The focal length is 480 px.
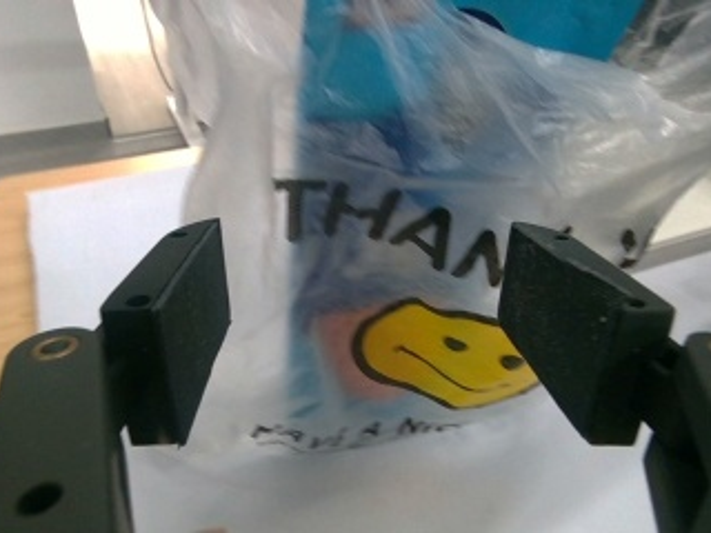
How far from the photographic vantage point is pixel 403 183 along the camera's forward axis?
16.8 cm

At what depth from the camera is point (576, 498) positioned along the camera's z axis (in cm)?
29.2

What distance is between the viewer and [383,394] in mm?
266

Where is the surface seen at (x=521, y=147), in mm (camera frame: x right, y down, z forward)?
(57, -41, 169)

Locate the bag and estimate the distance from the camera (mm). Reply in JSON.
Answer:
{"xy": [438, 220], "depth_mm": 178}

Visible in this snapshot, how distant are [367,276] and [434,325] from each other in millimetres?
43

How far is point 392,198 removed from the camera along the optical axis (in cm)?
17.1

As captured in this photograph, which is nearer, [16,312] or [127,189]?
[16,312]

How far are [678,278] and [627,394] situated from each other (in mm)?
455

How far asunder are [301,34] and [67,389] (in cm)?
11.8

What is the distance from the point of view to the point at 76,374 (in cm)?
6.5

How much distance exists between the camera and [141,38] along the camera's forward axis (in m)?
2.31

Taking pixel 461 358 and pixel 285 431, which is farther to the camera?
pixel 285 431

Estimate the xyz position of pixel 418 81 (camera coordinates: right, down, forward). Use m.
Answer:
(0.020, -0.058, 0.151)

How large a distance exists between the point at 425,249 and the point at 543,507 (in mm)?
196

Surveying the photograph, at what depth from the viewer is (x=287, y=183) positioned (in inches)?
6.45

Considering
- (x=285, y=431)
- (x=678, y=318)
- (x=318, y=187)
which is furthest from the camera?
(x=678, y=318)

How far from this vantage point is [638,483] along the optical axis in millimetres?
305
